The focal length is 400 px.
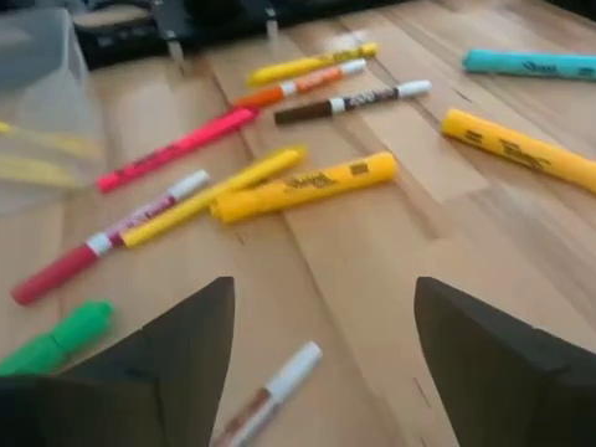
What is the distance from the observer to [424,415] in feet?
0.561

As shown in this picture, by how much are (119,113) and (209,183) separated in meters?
0.139

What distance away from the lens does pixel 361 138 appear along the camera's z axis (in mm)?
308

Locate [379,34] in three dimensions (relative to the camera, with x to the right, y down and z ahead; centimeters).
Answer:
(8.7, -20.2, 43.0)

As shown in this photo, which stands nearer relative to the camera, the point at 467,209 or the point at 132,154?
the point at 467,209

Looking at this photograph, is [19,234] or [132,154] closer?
[19,234]

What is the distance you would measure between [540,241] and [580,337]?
6.0 centimetres

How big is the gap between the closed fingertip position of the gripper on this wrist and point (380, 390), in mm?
94

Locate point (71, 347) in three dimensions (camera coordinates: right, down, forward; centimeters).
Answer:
(-11.0, 6.0, 19.2)

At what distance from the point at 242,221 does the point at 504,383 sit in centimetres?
20.0

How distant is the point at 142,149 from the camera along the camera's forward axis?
0.315 m

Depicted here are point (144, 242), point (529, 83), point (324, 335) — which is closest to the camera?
point (324, 335)

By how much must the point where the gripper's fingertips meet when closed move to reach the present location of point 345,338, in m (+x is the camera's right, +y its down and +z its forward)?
(0.015, 0.037, 0.088)

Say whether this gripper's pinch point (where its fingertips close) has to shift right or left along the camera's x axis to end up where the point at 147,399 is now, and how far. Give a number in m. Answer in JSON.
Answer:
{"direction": "left", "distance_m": 0.028}

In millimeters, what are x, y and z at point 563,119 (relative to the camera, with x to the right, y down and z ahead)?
(202, -79, 309)

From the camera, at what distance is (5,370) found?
178mm

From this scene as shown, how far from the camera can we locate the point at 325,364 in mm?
189

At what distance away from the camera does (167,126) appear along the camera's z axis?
335 mm

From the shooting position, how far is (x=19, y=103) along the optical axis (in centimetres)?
37.0

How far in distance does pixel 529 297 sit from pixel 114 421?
21.5 centimetres

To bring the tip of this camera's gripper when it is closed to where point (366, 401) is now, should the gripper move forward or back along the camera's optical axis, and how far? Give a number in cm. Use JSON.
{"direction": "forward", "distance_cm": 6.7}

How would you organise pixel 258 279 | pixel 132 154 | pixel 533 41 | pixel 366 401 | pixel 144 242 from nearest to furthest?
1. pixel 366 401
2. pixel 258 279
3. pixel 144 242
4. pixel 132 154
5. pixel 533 41

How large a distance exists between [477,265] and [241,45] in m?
0.339

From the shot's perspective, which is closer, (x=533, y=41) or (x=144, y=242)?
(x=144, y=242)

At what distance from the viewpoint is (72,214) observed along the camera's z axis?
0.880ft

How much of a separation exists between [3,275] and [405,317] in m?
0.234

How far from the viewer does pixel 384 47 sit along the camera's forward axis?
407 millimetres
